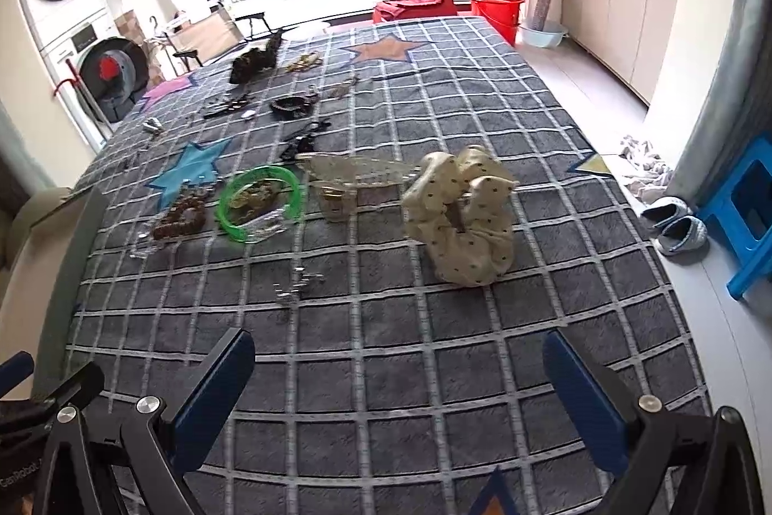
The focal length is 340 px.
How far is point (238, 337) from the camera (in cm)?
9.7
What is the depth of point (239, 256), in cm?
25.4
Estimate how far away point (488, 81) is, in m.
0.384
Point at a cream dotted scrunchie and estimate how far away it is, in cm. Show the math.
Pixel: (476, 254)
Opposite edges: (406, 212), (511, 218)
Size in the image = √((511 - 406)² + (218 - 212)²) = 105 px
True size ≈ 7.0 cm
Distance from the camera = focal length · true size / size in the image = 340 · 7.0 / 105 = 22.7 cm
